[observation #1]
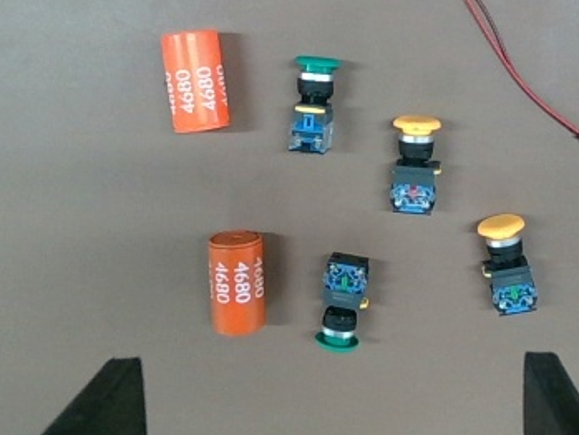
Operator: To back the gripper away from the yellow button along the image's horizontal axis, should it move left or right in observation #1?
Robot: Left
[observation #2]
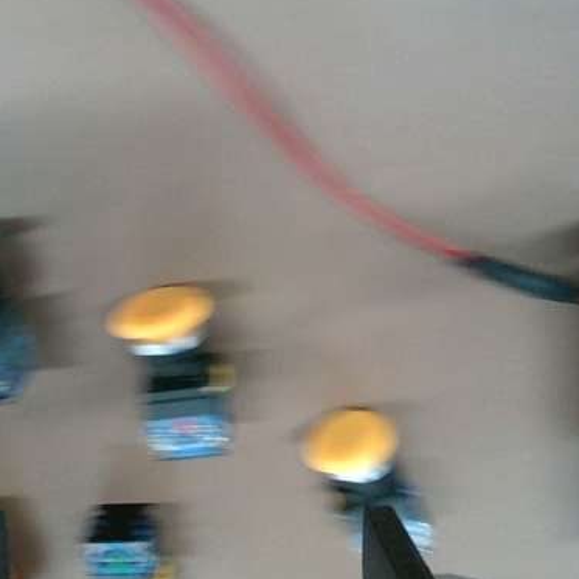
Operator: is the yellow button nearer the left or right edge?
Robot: Left
